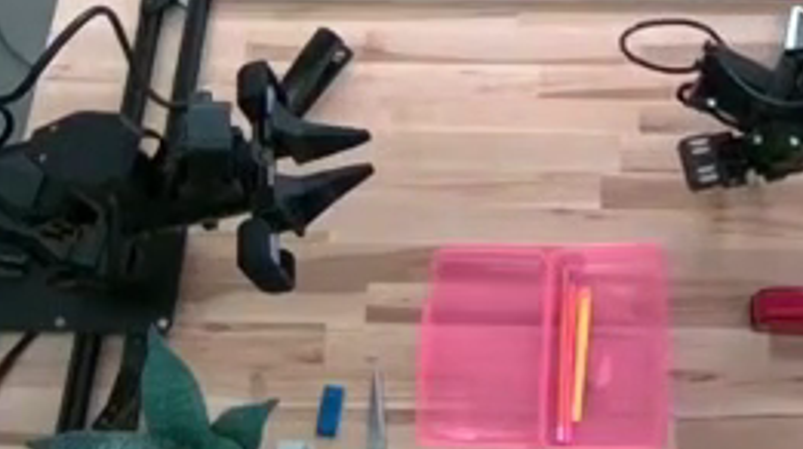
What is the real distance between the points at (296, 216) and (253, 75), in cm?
12.6
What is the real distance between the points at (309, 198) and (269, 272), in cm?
7.3
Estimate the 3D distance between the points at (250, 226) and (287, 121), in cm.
9.9
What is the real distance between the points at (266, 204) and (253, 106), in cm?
10.4
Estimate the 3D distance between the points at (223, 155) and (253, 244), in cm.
6.9
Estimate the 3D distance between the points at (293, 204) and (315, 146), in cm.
5.7
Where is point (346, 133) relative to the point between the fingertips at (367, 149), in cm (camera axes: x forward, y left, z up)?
0.2, 1.7, 1.2
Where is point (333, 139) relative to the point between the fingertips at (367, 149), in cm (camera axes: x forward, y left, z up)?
0.8, 2.9, 0.7
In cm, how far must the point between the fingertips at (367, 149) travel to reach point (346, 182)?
3.2
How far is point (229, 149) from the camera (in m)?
0.712
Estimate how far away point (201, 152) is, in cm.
70.9
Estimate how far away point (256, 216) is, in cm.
72.4
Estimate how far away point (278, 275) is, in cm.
73.3
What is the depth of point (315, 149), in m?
0.800
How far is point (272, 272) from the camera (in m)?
0.728
